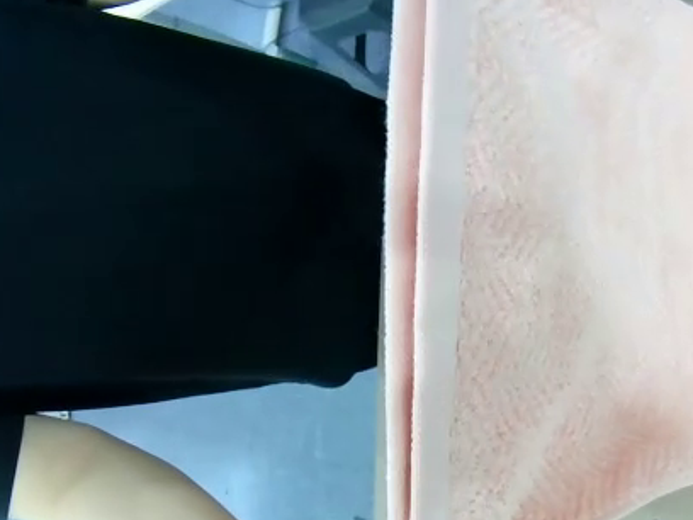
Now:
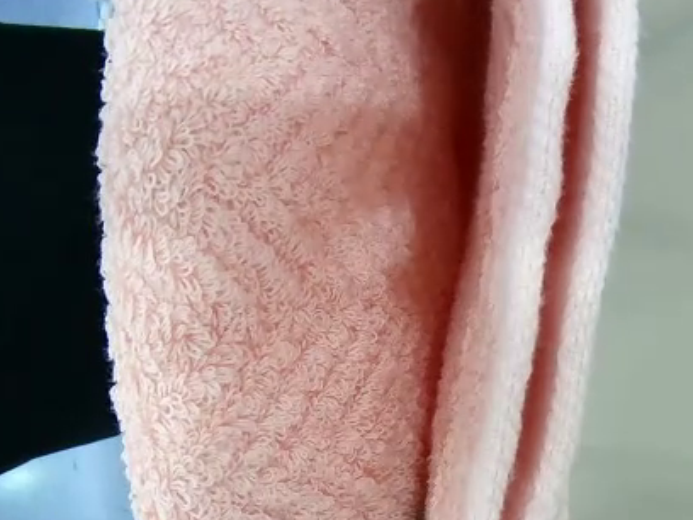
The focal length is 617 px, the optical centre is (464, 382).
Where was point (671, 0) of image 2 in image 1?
out of view
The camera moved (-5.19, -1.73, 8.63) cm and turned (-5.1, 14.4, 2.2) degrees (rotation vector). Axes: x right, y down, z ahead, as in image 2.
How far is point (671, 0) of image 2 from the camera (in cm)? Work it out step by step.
Match in image 1: out of view, so can't triangulate
Depth by eye: about 42.6 cm
